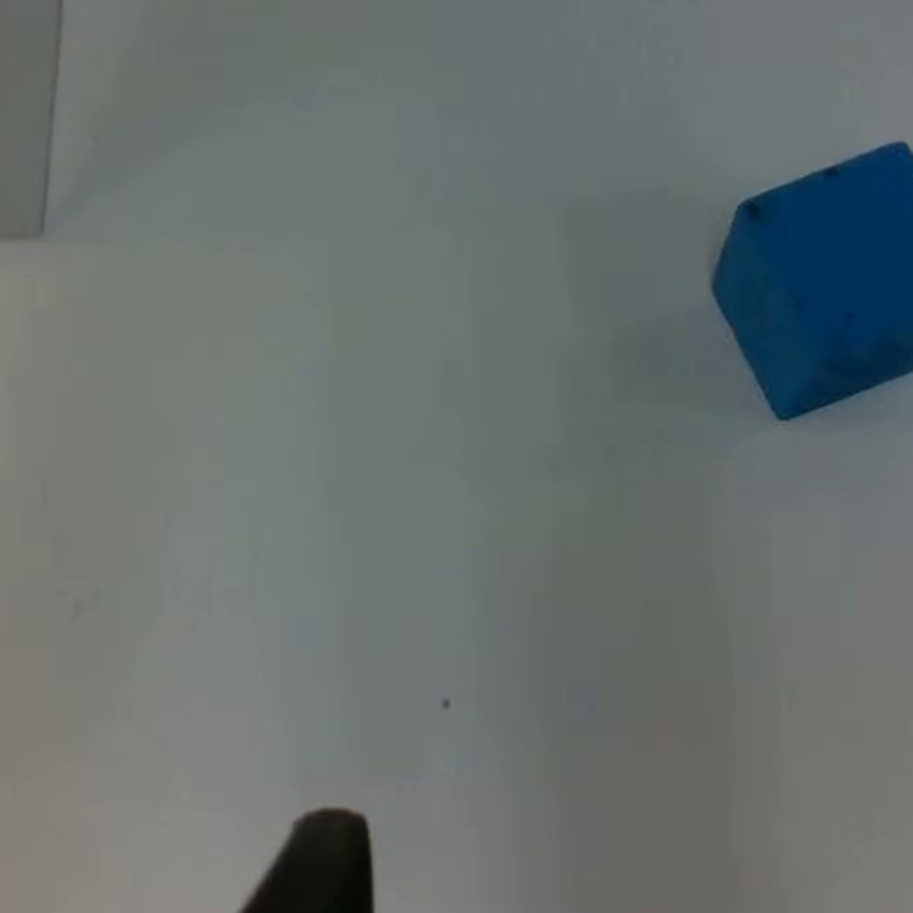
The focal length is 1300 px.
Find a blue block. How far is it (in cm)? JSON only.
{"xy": [854, 276], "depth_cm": 34.5}
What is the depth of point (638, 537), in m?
0.382
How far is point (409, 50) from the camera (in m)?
0.435
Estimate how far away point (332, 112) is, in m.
0.430
